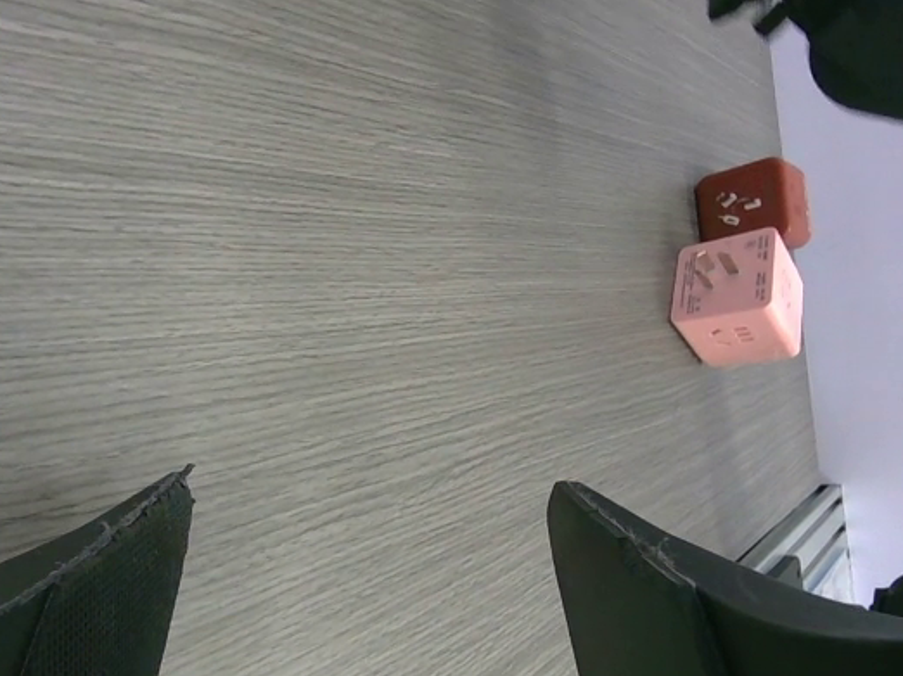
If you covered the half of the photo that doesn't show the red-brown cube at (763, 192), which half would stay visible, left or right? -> right
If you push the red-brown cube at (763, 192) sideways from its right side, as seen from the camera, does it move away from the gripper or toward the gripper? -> toward the gripper
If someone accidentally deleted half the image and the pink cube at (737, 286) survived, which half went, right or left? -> left
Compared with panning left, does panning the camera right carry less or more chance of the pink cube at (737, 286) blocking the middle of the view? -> more
